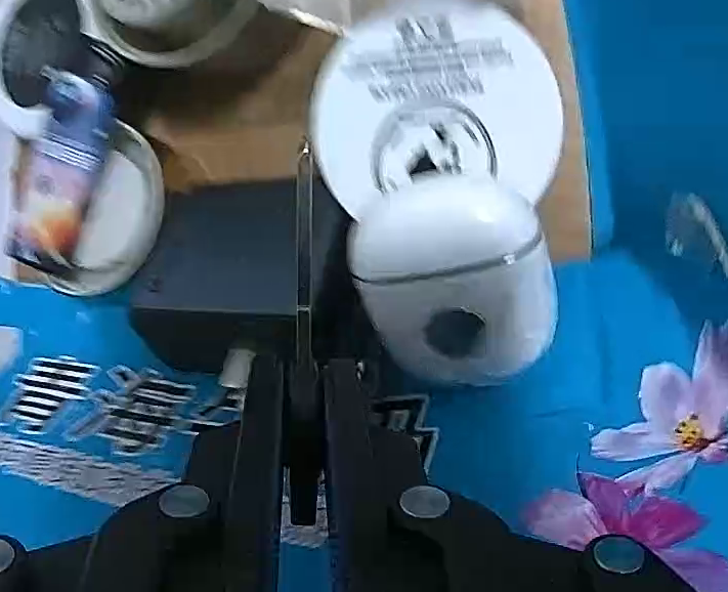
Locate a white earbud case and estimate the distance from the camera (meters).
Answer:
(450, 283), 0.137 meters

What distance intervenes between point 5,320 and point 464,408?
6.41 inches

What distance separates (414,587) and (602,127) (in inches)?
6.60

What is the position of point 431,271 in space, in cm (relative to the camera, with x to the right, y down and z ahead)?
(1.5, -0.5, 13.6)

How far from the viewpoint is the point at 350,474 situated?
93mm

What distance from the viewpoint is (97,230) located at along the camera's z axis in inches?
7.12

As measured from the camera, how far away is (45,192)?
17.6cm

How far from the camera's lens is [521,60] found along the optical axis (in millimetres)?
154

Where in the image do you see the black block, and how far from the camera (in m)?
(234, 283), 0.159 m

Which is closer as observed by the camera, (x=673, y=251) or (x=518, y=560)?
(x=518, y=560)

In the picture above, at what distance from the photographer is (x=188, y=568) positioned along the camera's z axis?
0.242 feet

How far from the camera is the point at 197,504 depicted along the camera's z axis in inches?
3.15

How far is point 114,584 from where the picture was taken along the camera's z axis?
0.212 ft

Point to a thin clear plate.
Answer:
[303,237]

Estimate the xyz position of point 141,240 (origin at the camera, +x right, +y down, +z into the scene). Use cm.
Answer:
(-6.5, -1.6, 17.6)

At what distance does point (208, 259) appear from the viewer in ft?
0.538

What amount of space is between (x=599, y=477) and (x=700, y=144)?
9.7 centimetres

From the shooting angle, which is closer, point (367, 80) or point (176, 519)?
point (176, 519)

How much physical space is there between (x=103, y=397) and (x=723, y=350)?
0.571ft
